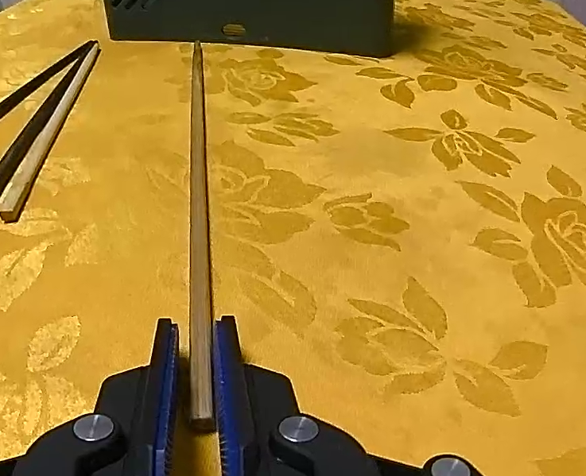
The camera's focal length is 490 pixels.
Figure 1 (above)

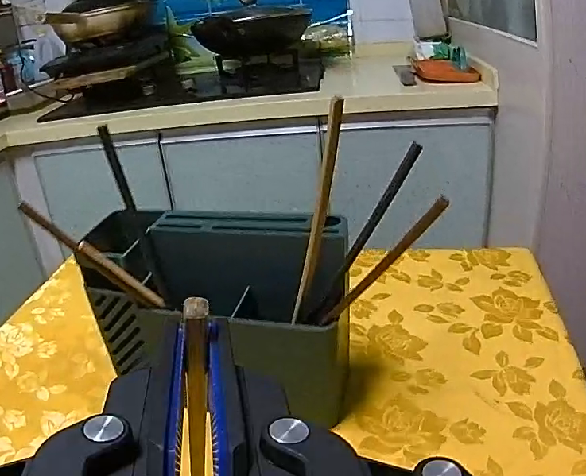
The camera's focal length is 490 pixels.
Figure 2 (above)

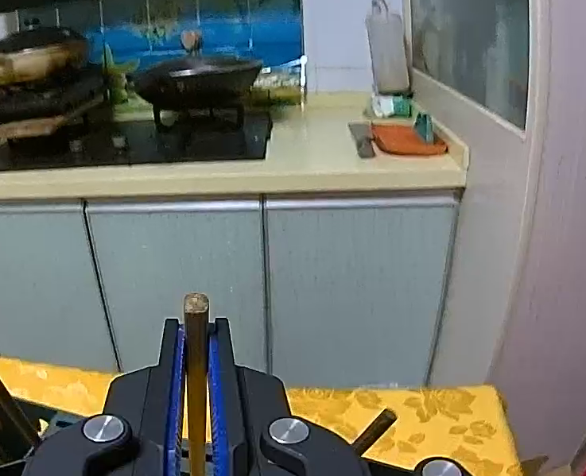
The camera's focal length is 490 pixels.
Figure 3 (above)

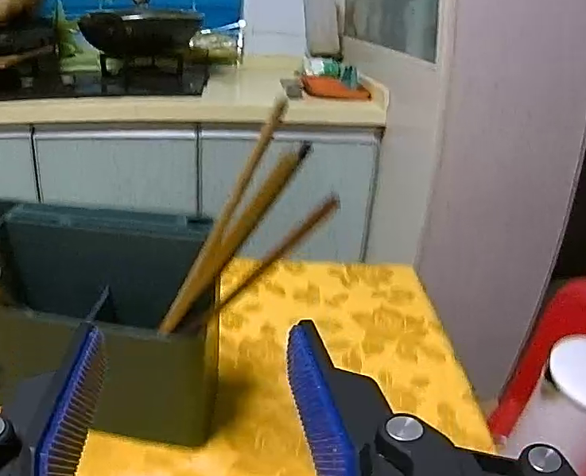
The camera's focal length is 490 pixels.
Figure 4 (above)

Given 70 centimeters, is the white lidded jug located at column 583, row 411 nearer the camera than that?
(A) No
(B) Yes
B

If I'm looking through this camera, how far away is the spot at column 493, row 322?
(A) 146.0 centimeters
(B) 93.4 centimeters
B

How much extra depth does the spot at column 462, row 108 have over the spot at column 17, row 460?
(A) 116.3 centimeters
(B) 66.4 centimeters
B

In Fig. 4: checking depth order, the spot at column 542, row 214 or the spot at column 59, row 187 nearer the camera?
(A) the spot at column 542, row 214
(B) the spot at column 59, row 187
A

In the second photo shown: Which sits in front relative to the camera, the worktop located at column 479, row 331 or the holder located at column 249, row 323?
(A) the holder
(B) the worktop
A

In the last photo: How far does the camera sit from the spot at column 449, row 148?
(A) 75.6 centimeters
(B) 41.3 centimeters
A

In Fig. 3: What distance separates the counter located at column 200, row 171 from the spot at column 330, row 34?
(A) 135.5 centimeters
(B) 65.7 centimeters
B

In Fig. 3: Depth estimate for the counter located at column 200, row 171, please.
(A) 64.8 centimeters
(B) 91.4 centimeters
B

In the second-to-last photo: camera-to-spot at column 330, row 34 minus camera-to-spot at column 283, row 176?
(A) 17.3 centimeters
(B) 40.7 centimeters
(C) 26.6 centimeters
B

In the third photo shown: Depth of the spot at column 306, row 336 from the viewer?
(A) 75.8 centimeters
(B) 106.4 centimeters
B

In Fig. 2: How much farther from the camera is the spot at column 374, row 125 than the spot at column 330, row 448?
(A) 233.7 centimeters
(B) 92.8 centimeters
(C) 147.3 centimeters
B

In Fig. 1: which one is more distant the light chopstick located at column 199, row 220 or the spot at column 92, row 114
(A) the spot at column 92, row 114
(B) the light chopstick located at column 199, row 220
A

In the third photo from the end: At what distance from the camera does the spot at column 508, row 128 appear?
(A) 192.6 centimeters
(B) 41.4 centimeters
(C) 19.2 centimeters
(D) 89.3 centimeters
D

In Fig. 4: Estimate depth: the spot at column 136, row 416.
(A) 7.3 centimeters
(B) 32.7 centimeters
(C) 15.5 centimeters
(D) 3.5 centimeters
B

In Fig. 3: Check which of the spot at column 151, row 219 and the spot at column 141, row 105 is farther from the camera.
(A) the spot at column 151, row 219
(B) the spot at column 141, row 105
B

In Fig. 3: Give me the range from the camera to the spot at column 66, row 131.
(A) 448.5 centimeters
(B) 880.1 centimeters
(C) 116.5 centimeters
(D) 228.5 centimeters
C

